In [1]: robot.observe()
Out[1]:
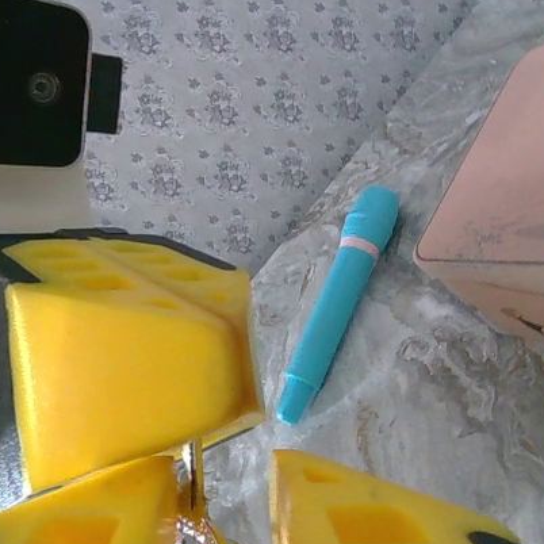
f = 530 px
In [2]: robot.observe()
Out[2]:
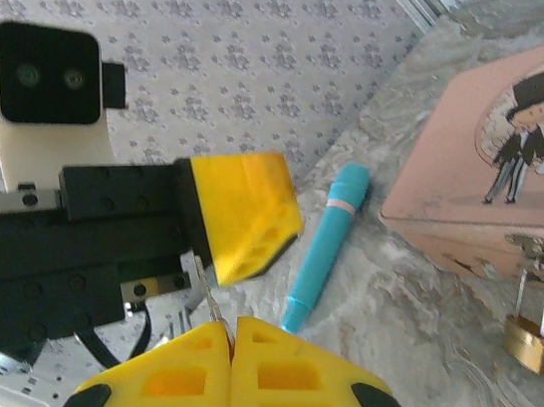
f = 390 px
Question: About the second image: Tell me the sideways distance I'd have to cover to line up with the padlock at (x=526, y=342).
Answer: right: 195 mm

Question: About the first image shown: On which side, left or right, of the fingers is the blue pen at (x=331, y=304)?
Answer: right

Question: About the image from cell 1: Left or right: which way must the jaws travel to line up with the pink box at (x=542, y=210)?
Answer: right

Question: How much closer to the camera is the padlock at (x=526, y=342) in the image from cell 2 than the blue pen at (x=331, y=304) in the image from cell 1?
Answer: 221 mm

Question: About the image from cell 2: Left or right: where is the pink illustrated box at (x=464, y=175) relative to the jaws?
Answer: right

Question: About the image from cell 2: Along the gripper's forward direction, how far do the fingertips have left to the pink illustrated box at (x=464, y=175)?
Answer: 201 mm

